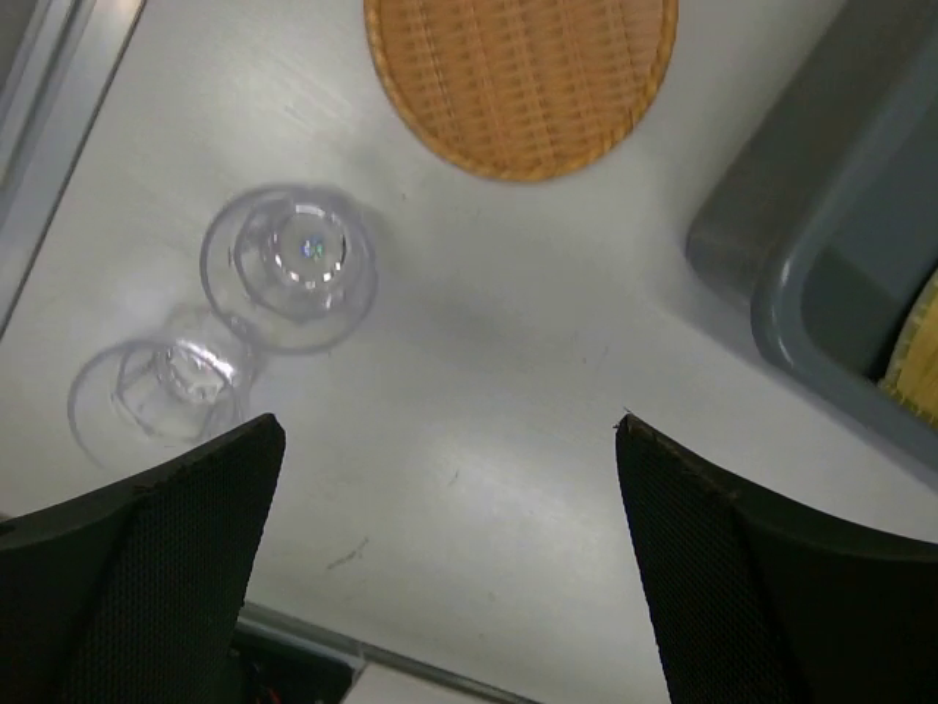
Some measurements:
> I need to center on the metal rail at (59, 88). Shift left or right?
left
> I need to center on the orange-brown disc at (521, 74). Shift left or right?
right
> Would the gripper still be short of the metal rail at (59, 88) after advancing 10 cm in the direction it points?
yep
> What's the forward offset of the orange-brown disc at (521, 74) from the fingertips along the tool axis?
~10.2 in
